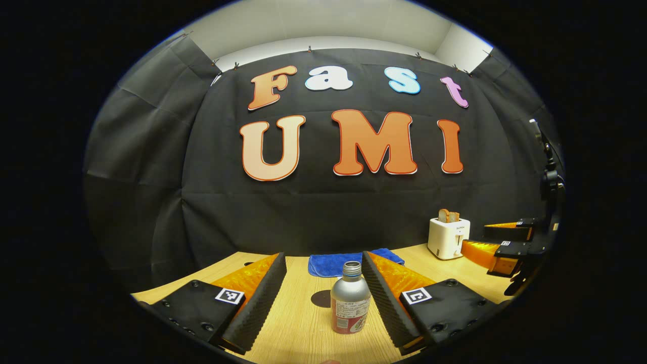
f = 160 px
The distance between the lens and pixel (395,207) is 60 centimeters.
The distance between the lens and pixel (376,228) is 59 centimeters.
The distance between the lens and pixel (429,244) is 52 centimeters.
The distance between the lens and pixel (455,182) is 54 centimeters.
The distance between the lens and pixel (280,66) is 63 centimeters.
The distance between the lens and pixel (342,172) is 59 centimeters.
